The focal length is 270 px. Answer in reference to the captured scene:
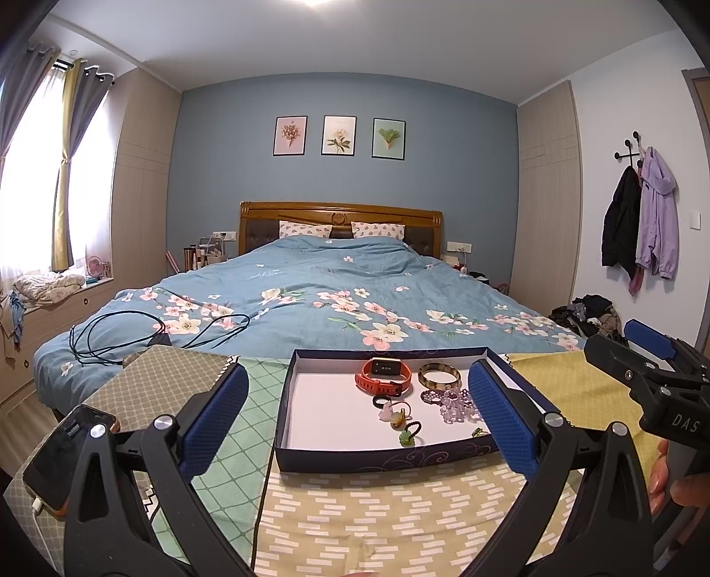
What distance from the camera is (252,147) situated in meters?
2.194

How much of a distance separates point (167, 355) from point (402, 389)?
0.351 meters

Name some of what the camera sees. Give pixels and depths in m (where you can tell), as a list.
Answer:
- dark blue box lid (381, 457): 0.194 m
- purple bead bracelet (452, 401)
- phone (66, 461)
- tortoiseshell bangle (439, 375)
- orange smartwatch (384, 377)
- checked mat (173, 377): 0.290 m

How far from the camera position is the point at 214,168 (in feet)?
7.273

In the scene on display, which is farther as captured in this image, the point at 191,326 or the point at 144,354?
the point at 191,326

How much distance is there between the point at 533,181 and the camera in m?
2.059

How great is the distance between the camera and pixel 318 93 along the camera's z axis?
210.2 centimetres

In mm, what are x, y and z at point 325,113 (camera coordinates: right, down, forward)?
(-300, -1593, 2151)

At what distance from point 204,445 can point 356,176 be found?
96.45 inches

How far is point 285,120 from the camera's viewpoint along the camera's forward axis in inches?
84.60

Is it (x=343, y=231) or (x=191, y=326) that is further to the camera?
(x=343, y=231)

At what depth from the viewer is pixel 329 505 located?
0.527 feet

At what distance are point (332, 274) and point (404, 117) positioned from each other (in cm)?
187.8

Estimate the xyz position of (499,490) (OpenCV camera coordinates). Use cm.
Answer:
(12.4, 17.9, 16.5)

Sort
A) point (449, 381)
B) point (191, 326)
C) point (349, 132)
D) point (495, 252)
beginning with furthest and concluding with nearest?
1. point (495, 252)
2. point (349, 132)
3. point (191, 326)
4. point (449, 381)

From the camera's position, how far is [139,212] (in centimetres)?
183.5

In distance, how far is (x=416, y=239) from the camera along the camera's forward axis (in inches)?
90.04

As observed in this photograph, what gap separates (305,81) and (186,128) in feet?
4.383
